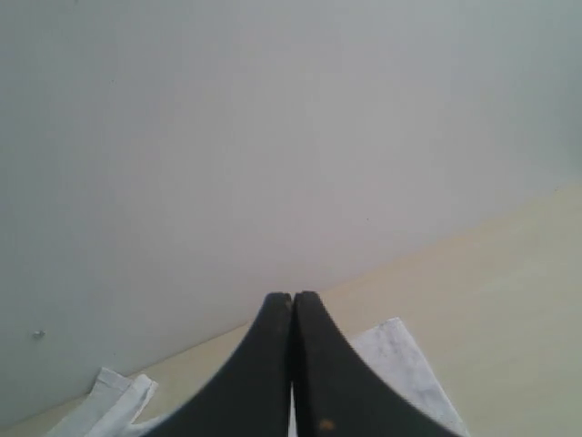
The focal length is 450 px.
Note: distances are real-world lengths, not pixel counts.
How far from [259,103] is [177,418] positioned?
21.45 inches

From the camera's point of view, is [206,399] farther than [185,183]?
No

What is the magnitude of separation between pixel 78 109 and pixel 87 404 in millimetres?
446

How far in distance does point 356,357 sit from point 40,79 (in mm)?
594

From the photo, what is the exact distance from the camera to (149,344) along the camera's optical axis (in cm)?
72.2

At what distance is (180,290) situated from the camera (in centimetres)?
68.6

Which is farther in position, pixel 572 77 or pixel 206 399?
pixel 572 77

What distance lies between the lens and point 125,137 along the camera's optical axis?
589 mm

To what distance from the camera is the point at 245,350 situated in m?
0.087

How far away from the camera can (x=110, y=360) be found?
72.9cm

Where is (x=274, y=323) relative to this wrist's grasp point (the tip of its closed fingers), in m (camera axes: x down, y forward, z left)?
(-0.008, -0.023, 0.005)

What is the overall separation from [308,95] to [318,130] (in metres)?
0.050

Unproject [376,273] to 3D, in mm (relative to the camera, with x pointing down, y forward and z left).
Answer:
(108, 685, -133)

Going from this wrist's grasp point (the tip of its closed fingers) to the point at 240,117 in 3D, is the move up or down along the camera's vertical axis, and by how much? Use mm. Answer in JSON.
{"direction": "up", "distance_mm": 146}

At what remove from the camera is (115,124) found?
58.2 centimetres

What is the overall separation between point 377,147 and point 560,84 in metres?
0.254

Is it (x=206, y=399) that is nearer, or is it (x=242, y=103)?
(x=206, y=399)

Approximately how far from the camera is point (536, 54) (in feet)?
1.926

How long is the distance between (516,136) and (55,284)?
0.698 meters

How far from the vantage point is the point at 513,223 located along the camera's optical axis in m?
0.650

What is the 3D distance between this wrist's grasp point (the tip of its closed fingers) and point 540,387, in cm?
35.1

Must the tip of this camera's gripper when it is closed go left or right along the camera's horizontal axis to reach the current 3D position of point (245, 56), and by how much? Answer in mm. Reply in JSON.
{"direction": "left", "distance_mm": 57}

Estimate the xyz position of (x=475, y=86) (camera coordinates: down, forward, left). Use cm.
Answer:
(-15.4, 59.9, -24.6)

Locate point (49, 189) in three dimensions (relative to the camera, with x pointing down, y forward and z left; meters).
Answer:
(-0.018, 0.611, 0.324)

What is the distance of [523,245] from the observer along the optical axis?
0.588 m
